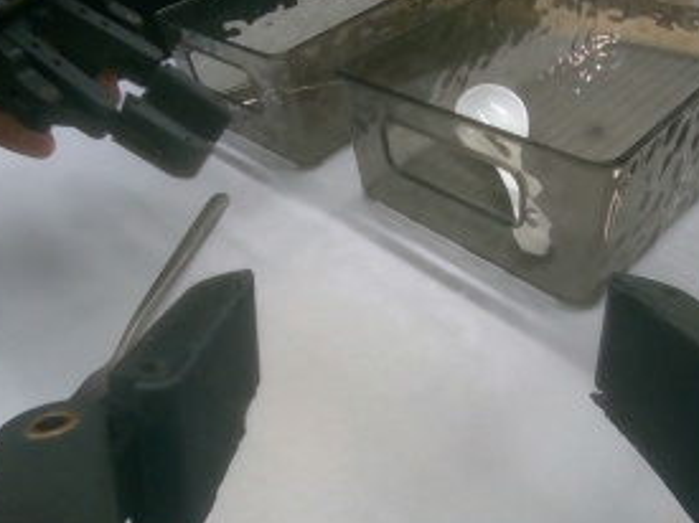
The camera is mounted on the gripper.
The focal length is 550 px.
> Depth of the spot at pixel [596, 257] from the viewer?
22 centimeters
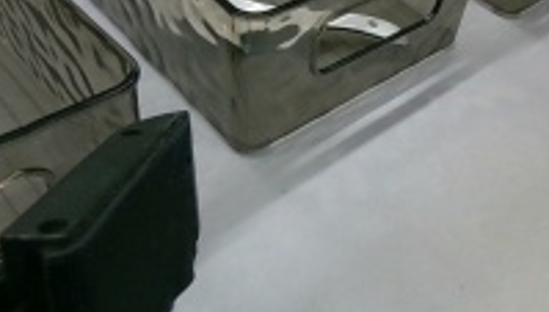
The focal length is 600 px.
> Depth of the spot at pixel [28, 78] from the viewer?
29 centimeters
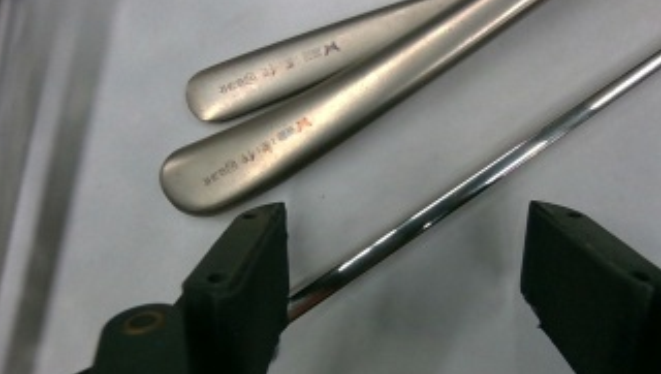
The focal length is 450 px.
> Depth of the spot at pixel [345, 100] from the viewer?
10 centimeters
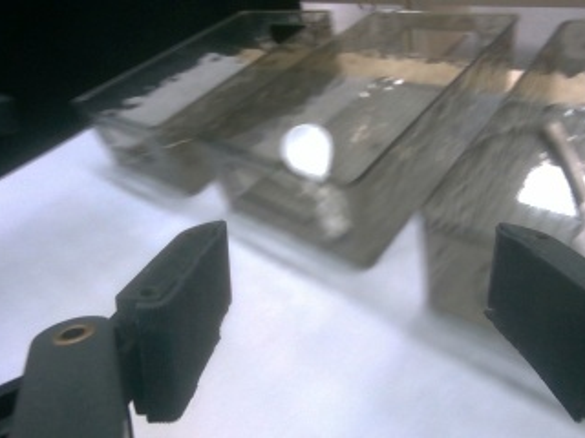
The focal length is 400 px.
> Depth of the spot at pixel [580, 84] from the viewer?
33 centimeters
